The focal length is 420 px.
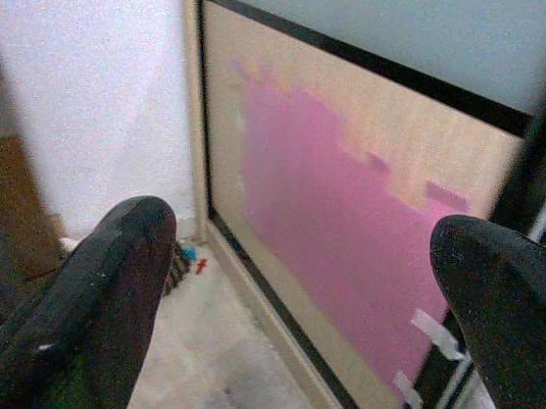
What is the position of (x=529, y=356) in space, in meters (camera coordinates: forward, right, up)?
(0.067, 0.042, -0.025)

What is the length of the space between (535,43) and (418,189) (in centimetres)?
19.1

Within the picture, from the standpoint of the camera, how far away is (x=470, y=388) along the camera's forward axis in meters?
0.557

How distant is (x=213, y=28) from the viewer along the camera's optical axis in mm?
919

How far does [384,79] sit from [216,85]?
0.564 metres

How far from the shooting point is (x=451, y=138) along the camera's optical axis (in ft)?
1.411

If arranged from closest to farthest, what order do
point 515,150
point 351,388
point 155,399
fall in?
point 515,150
point 351,388
point 155,399

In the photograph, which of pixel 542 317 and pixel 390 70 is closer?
pixel 542 317

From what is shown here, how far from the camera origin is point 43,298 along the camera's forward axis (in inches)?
2.48

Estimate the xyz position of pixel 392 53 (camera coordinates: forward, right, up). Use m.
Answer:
(0.483, 0.139, 0.176)

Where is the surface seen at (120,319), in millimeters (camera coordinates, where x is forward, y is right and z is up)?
(70, -25, -19)

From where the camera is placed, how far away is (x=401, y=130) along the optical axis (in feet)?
1.602

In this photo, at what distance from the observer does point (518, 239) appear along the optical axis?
0.263 ft

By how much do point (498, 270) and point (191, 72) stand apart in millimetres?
1062

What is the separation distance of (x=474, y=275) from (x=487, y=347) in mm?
14

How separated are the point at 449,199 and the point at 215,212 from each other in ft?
2.821

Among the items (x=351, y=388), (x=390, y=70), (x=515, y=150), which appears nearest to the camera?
(x=515, y=150)

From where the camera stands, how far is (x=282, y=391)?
0.941 m

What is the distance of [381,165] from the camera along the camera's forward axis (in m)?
0.534

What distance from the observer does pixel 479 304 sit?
8.2 centimetres

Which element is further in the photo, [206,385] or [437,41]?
[206,385]

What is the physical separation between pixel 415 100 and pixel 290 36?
281mm

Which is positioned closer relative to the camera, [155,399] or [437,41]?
[437,41]
